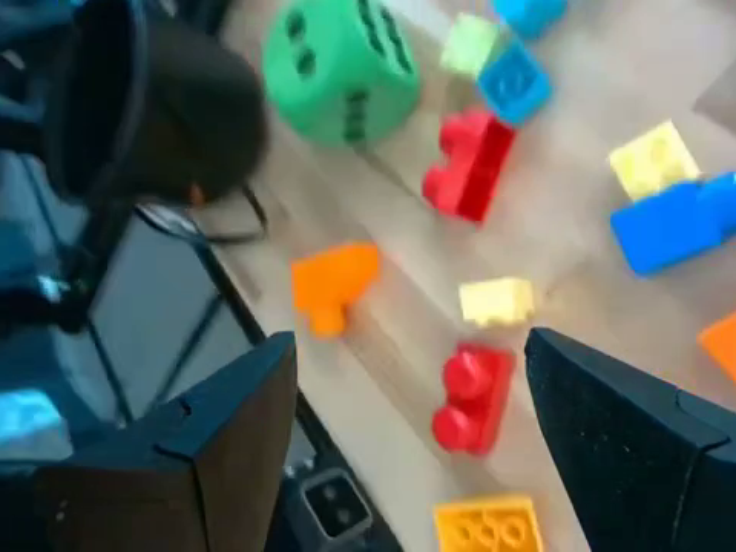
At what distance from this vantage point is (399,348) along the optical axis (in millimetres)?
358

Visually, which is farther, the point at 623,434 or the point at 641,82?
the point at 641,82

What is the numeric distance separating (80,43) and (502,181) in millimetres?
371

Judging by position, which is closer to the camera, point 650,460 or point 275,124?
point 650,460

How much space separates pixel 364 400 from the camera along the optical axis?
1.230ft

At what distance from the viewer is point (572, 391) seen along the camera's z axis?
8.5cm

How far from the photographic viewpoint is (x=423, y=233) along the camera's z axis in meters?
0.348

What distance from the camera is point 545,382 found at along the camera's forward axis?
0.096m

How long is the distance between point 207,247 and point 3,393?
270.9cm

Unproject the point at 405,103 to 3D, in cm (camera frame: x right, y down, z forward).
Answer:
(2.6, -11.8, 34.1)

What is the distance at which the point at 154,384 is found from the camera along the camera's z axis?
7.205 feet

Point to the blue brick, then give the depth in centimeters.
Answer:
(684, 224), 22.5 centimeters

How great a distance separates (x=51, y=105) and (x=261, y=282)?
9.33 inches

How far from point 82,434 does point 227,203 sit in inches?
96.42

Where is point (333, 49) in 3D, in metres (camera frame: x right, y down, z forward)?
(-0.021, -0.139, 0.305)

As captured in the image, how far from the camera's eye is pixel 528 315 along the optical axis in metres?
0.297

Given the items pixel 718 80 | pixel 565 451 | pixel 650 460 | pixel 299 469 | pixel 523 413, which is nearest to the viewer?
pixel 650 460

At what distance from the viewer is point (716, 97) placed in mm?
244
